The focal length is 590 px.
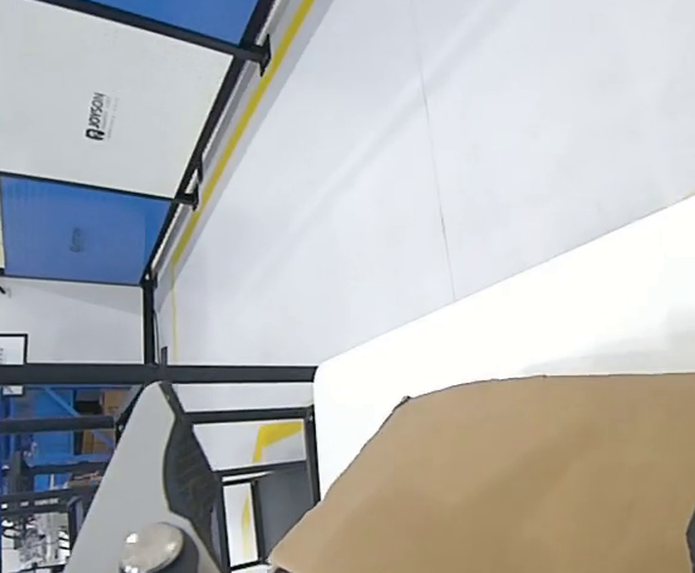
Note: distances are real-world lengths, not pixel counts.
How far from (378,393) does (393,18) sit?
5.369ft

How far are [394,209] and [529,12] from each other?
70.5cm

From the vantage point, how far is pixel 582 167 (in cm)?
115.1

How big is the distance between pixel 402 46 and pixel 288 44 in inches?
38.23

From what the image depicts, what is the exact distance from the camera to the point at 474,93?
1.50 meters

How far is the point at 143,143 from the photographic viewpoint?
3.41 m

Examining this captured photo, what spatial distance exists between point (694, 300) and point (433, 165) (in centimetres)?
142.9

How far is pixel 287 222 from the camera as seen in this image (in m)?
2.59

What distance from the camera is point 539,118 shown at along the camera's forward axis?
1.28m

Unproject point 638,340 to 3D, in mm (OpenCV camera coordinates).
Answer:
(150, 32, 291)

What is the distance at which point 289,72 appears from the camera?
2.65 meters

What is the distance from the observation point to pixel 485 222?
1.43 meters

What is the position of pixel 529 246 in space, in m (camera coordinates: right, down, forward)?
(0.388, -0.074, 1.274)

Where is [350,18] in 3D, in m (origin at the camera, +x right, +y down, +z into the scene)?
(0.000, -0.918, 2.172)

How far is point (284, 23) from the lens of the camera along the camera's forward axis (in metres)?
2.73

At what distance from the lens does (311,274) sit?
234.6 centimetres
